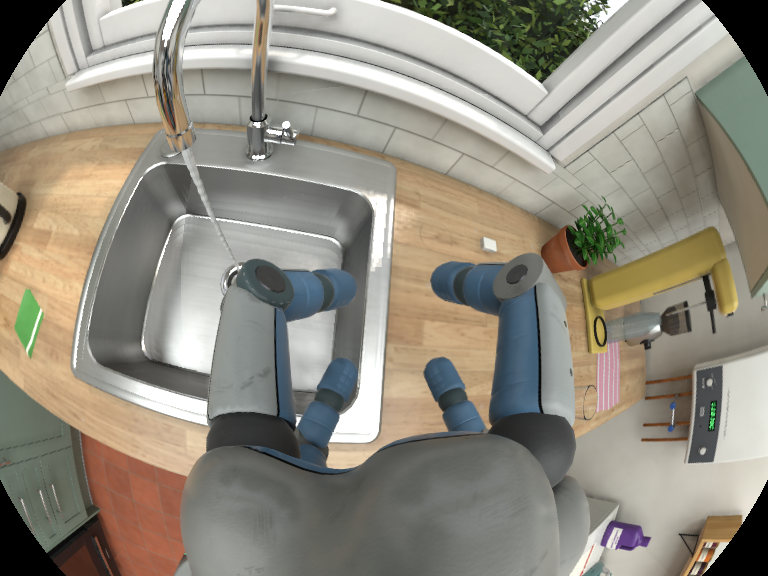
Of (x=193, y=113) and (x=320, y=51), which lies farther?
(x=193, y=113)

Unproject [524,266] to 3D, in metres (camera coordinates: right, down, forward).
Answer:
(0.047, -0.007, 0.077)

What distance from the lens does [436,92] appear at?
31.5cm

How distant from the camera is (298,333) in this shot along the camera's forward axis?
501 mm

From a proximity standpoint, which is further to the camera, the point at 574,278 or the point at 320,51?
the point at 574,278

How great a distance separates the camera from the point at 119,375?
0.220m

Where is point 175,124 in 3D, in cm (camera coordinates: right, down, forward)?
(-15.7, -12.3, 12.2)

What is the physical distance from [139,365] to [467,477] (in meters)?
0.548

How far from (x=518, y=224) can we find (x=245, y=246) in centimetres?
65.0

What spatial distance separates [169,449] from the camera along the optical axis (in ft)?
0.735

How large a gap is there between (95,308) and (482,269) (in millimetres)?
527

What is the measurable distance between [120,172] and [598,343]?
1.240 metres

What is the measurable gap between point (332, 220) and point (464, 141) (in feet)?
1.027

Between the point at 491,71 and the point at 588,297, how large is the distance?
654 mm

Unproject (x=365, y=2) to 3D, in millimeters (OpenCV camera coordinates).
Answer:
(-25, -388, 195)

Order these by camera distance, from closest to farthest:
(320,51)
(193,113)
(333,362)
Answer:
(333,362)
(320,51)
(193,113)

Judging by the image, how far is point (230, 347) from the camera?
0.183ft

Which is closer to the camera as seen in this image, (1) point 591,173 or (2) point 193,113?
(2) point 193,113

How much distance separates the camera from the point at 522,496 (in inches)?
0.82

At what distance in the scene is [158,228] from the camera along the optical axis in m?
0.399

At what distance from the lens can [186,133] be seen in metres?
0.137

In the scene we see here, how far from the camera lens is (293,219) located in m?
0.518

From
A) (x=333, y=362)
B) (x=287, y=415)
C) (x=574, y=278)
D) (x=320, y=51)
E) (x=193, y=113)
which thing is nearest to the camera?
(x=287, y=415)
